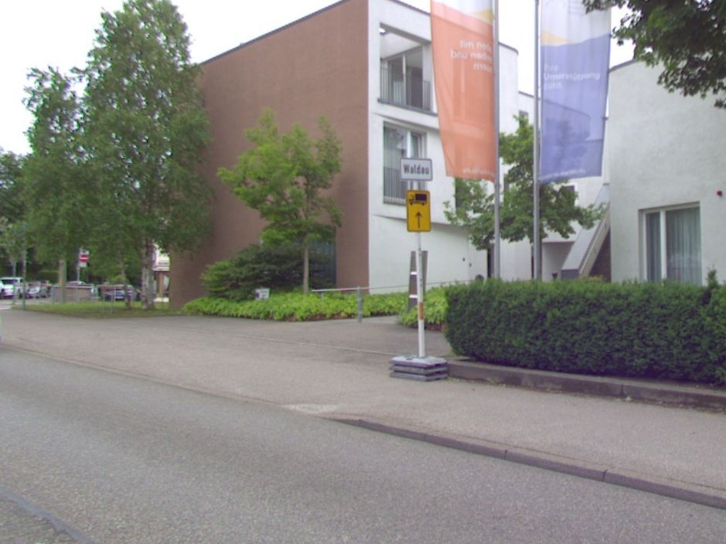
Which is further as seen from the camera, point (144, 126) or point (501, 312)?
point (144, 126)

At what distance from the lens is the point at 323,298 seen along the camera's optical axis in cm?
2255

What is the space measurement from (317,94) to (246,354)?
13604 mm

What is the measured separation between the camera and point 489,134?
12.9 metres

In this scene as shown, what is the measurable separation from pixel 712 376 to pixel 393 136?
18.8 m

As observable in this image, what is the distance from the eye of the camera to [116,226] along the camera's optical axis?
27.2 meters

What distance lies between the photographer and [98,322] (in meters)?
25.2

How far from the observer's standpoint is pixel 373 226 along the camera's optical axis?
24.5m

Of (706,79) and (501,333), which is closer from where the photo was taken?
(501,333)

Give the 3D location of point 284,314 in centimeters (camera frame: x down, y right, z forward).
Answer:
(114, -210, 2233)

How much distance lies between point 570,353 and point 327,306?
12934 mm

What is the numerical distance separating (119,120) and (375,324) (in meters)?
12.9

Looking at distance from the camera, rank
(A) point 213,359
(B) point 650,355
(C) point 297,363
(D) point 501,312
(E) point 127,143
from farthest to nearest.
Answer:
(E) point 127,143 > (A) point 213,359 > (C) point 297,363 > (D) point 501,312 > (B) point 650,355

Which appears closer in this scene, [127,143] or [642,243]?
[642,243]

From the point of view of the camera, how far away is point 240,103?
101ft

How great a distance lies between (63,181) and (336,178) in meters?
9.44

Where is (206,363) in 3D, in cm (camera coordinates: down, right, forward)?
(149, -257, 1377)

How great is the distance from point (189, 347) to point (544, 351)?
30.0ft

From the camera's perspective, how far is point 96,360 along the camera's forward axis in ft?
47.7

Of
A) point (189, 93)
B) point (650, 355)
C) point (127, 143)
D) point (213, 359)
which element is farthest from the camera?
point (189, 93)

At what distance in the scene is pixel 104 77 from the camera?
27831mm

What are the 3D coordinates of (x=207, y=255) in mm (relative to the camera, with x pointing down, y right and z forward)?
(-669, -6108, 32625)

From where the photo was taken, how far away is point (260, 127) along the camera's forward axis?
29519mm
